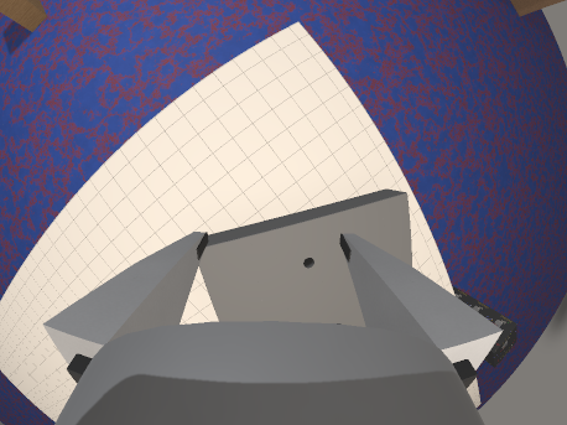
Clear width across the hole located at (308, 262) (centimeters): 1.0 cm
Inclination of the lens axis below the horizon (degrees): 75°
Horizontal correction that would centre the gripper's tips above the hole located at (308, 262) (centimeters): 6.6 cm
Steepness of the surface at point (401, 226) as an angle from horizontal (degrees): 0°
